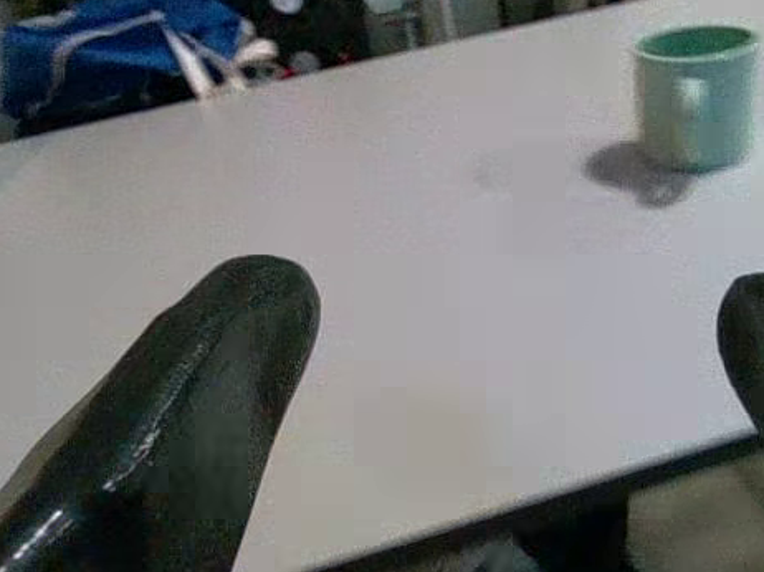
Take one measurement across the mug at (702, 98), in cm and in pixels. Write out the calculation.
Real size ≈ 6.7 cm
Edges: (642, 98), (751, 98)
Apparent size = 751 - 642 = 109 px
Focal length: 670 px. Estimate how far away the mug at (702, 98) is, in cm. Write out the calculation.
Depth = focal length * real size / apparent size = 670 * 6.7 / 109 = 41.2 cm
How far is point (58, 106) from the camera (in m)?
0.845
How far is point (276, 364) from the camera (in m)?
0.089
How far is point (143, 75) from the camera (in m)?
0.834
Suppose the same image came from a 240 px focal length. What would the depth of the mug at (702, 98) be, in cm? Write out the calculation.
Depth = focal length * real size / apparent size = 240 * 6.7 / 109 = 14.8 cm
